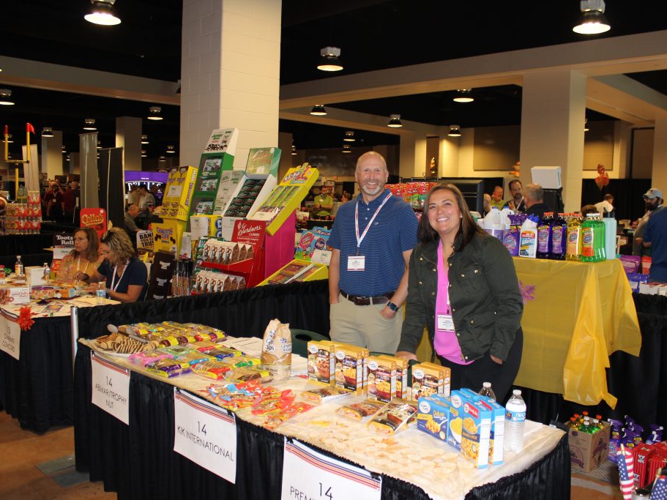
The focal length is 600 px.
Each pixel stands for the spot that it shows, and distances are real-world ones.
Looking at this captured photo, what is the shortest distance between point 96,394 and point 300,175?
238cm

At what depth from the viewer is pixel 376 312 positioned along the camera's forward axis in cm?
342

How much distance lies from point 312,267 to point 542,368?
5.85ft

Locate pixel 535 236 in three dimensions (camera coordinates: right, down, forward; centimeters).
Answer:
(127, -8, 378)

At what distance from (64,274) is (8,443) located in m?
1.78

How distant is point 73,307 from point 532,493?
2.49 m

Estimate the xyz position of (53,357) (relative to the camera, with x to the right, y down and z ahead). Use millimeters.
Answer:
(-1792, 689, 3857)

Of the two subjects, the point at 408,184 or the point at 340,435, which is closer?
the point at 340,435

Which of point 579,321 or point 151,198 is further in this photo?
point 151,198

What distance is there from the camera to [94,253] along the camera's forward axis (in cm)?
526

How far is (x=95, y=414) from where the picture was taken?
2.99 m

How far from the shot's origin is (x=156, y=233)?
5.51 metres

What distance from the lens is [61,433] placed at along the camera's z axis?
4.02 meters

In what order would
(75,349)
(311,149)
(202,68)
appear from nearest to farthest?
(75,349), (202,68), (311,149)

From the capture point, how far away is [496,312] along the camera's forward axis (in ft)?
8.36

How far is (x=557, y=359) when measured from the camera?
11.9ft

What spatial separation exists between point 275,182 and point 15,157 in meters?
33.0

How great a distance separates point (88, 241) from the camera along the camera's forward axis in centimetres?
524

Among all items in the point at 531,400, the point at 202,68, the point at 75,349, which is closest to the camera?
the point at 75,349

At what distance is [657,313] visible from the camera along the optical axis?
3.99 metres

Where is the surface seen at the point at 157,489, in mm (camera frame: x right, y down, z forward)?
(-761, 1032, 2594)

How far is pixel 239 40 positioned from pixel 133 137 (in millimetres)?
12738

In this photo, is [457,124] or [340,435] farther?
[457,124]
